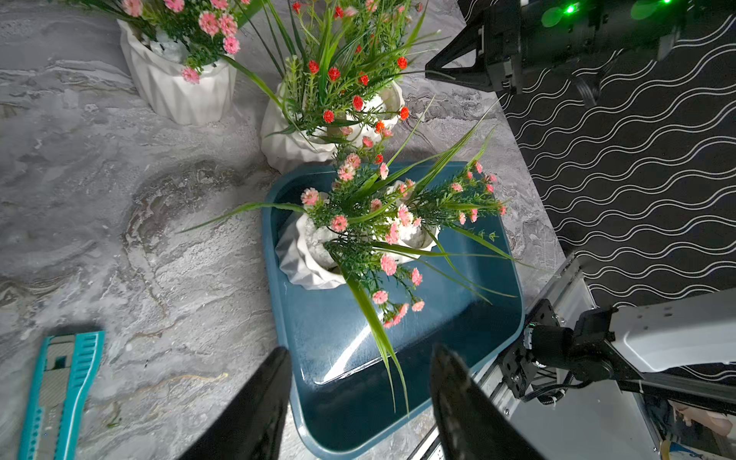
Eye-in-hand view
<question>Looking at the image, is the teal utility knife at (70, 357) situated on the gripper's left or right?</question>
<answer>In the photo, the teal utility knife at (70, 357) is found to the left of the gripper.</answer>
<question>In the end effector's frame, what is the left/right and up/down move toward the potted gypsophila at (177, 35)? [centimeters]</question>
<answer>The sideways and vertical offset from the gripper's axis to the potted gypsophila at (177, 35) is 13.6 cm left and 11.6 cm up.</answer>
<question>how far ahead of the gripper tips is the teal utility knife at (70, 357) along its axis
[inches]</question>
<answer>Along the gripper's pointing direction, the teal utility knife at (70, 357) lies ahead of the fingertips by 2.5 in.</answer>
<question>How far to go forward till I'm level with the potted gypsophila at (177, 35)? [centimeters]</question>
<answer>The approach depth from the fingertips to the potted gypsophila at (177, 35) is about 16.3 cm.</answer>
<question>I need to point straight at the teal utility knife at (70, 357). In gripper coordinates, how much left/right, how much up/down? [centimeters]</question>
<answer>The in-plane displacement from the gripper axis to the teal utility knife at (70, 357) amounts to 21.6 cm left and 8.3 cm down.</answer>
